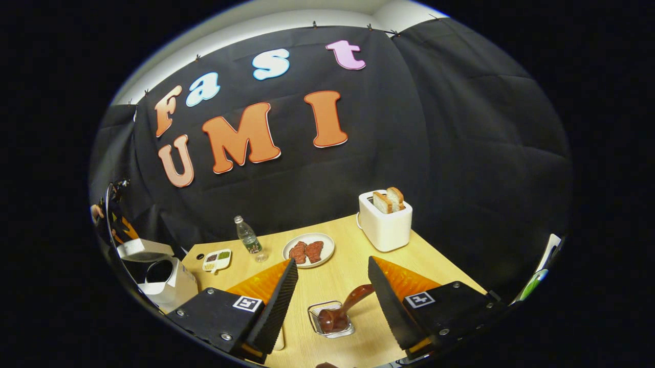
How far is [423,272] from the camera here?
351mm

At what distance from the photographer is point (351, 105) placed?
2.265 ft

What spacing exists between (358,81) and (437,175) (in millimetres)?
682

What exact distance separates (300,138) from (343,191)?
1.218 feet

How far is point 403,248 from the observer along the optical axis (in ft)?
1.582

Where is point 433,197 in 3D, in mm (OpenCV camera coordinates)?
(579, 60, 775)

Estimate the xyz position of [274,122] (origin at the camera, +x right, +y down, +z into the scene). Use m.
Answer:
(-0.246, -0.337, 0.664)

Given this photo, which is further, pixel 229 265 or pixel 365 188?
pixel 365 188

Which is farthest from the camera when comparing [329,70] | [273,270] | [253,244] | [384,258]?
[329,70]

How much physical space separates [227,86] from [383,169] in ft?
3.166

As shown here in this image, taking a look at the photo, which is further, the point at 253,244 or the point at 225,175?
the point at 225,175

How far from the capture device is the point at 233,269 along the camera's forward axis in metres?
0.515

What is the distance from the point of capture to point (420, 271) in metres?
0.359

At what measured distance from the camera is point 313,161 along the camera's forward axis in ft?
2.497

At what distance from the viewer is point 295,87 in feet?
2.028

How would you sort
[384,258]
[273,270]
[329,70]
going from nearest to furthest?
1. [273,270]
2. [384,258]
3. [329,70]

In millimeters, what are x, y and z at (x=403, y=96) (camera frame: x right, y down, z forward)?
(400, -553, 680)

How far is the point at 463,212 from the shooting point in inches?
23.07

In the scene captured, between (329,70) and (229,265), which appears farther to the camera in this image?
(329,70)

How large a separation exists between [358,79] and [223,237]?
127.9 centimetres

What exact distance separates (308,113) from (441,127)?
0.647 meters

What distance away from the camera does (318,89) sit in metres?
0.640

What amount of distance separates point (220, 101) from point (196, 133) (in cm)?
22.4
